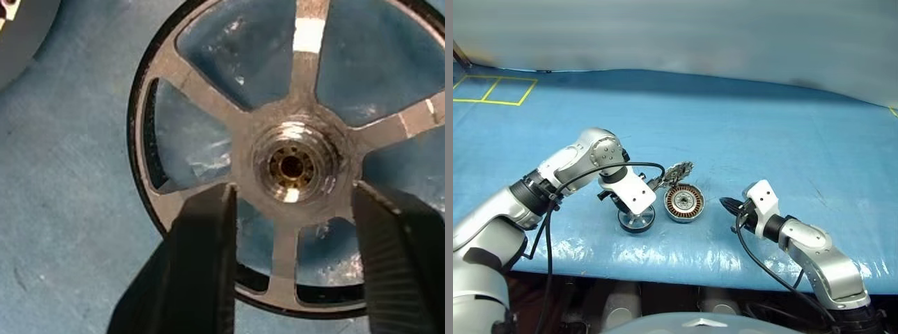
Compute the depth of the spoked rotor located at [315, 138] in camera coordinates. In inches, please. Roughly is fine.
Answer:
The camera depth at the spoked rotor located at [315, 138] is 4 inches.
Estimate the distance that separates pixel [115, 125] and pixel [391, 232]. In inches, please. Roughly is fine.
Answer:
The distance separating pixel [115, 125] and pixel [391, 232] is roughly 3 inches.
Estimate, in the real 3D scene, the distance from pixel [289, 329] to pixel [150, 119]. In inches, please. Roughly is fine.
Answer:
A straight line from pixel [289, 329] to pixel [150, 119] would be 3 inches long.
Checking: how far is pixel [50, 333] from the spoked rotor located at [315, 138] in inches? Roughly is fine.
Answer:
The 3D distance between pixel [50, 333] and the spoked rotor located at [315, 138] comes to 4 inches.
